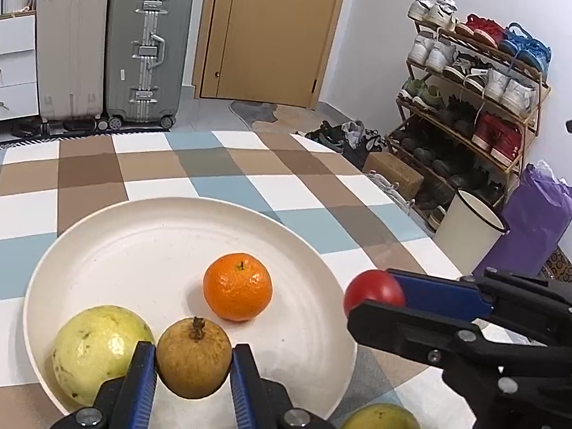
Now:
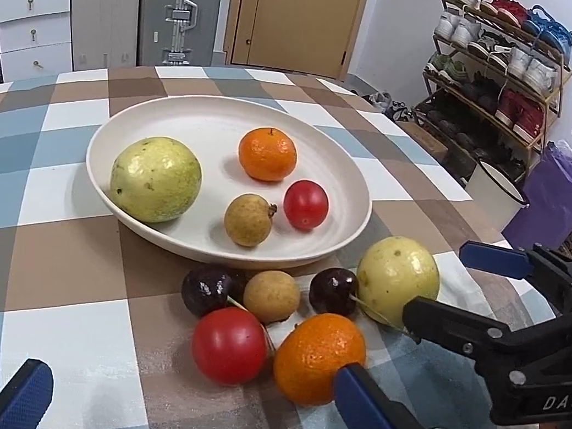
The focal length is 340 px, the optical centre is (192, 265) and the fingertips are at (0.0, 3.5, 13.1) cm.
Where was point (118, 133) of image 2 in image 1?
[64, 263]
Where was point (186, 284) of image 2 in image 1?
out of view
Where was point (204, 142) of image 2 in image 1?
[166, 260]
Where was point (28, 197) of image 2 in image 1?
out of view
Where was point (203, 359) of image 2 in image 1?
out of view
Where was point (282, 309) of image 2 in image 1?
out of view
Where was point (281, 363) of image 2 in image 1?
out of view
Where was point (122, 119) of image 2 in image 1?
[70, 239]
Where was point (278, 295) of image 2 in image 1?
out of view
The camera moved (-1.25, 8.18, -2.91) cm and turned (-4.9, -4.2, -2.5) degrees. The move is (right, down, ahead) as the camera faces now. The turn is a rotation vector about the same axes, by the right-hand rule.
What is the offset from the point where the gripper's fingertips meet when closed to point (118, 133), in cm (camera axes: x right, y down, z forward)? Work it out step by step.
Match in image 1: (64, 263)
Lens distortion: too large to triangulate
Depth by eye: about 25.1 cm
Right of the camera: about -5.9 cm
Down from the camera: about -10.5 cm
From the fingertips = (right, down, depth) - fingertips = (-5.9, -10.5, 25.1) - (0.0, 3.5, 13.1) = (-5.9, -14.0, 12.0) cm
Between the fingers? no
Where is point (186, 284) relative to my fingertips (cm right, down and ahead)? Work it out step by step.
Match in image 1: out of view, so can't triangulate
Depth by eye: about 16.7 cm
Right of the camera = (x - centre x) * depth / focal length = (186 - 192) * 16.7 / 340 = -0.3 cm
Down from the camera = (y - centre y) * depth / focal length = (284 - 265) * 16.7 / 340 = 0.9 cm
From the fingertips = (right, down, depth) - fingertips = (-0.3, 0.9, 16.7) - (0.0, 3.5, 13.1) = (-0.3, -2.6, 3.6) cm
Between the fingers? no
